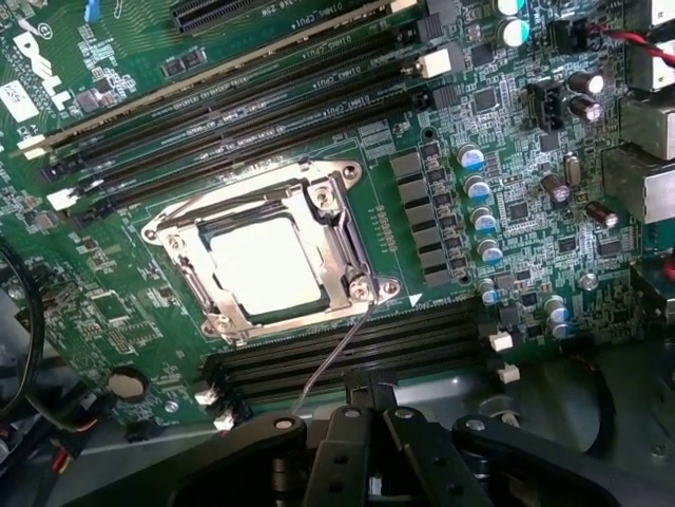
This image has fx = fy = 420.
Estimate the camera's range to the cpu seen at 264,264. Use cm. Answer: 18.1 cm or so.
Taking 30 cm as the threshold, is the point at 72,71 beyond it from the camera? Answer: No
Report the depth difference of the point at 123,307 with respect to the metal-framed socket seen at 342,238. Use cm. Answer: Around 4.0 cm deeper.
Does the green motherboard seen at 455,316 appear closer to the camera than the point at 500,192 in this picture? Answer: No
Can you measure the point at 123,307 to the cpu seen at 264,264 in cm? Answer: 8.7 cm
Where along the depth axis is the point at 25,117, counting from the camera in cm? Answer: The point at 25,117 sits about 16.5 cm away.
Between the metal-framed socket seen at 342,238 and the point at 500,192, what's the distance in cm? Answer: It's about 6.5 cm.
